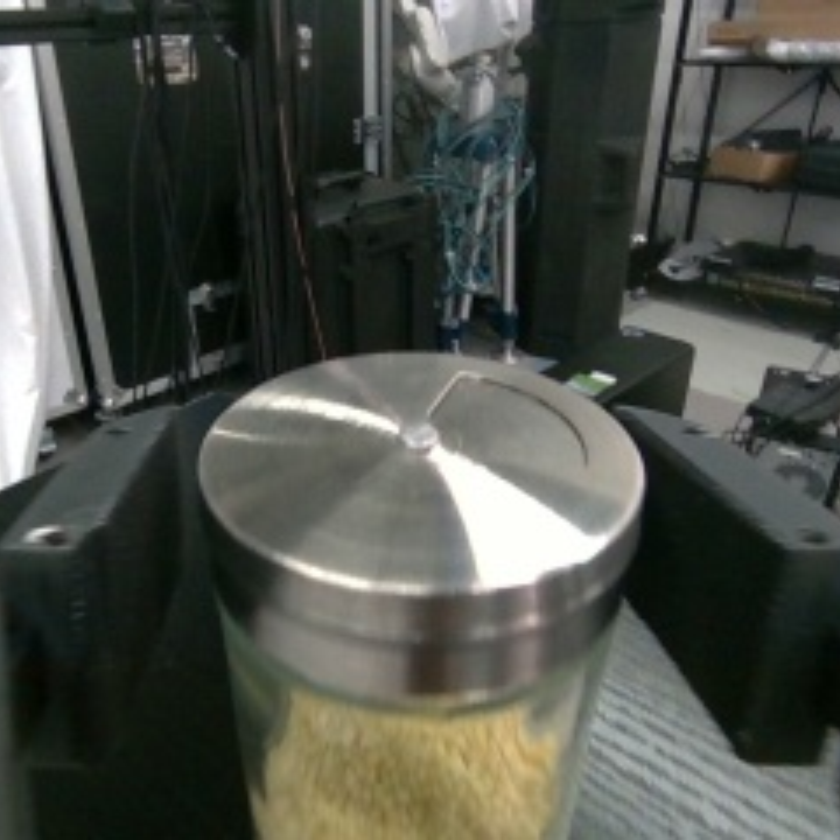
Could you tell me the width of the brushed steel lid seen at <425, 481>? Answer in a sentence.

It's about 0.041 metres across.

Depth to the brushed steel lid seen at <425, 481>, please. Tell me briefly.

About 0.080 metres.

